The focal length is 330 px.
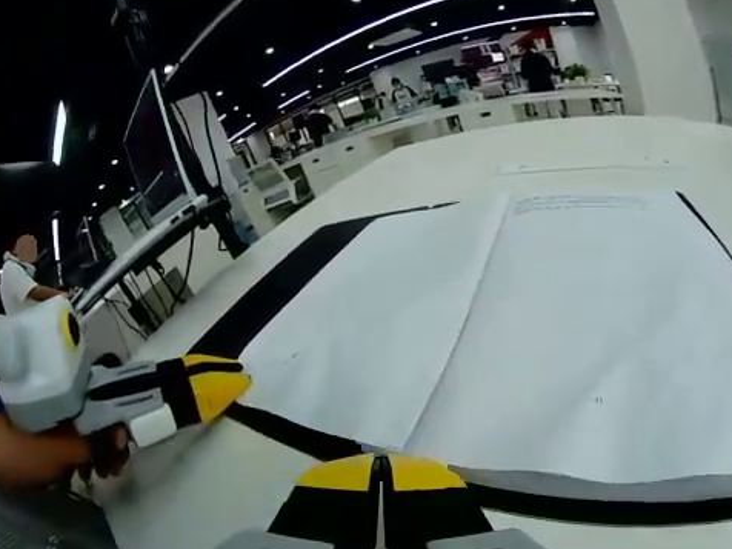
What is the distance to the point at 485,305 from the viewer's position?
0.177 meters

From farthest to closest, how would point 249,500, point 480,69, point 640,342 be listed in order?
point 480,69, point 249,500, point 640,342

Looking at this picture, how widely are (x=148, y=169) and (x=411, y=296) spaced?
2.010 ft

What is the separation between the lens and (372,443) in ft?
0.417

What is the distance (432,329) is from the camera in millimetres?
179

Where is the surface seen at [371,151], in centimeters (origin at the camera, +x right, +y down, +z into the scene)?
(4.0, -102.1, 255.4)

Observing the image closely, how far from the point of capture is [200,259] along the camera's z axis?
191.2 centimetres

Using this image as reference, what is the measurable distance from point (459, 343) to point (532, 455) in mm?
75

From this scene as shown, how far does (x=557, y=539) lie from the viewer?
0.223 feet

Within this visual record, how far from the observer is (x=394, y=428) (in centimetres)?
12.9

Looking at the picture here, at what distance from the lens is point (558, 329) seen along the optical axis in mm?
137

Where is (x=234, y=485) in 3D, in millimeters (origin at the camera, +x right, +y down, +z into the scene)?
(-74, 113, 140)

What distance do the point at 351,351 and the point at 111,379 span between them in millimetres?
179

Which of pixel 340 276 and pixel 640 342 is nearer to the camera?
pixel 640 342

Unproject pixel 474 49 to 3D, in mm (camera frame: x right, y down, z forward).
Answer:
(1561, -3452, 3845)

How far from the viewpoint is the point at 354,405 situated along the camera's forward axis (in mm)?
153

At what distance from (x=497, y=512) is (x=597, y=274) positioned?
0.143m

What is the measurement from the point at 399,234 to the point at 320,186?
2706 mm

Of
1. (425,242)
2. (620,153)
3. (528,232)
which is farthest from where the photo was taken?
(620,153)

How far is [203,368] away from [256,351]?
0.048m

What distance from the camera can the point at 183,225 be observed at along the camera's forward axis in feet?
1.467

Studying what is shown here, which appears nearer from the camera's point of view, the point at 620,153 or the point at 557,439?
the point at 557,439

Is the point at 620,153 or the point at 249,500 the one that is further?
the point at 620,153
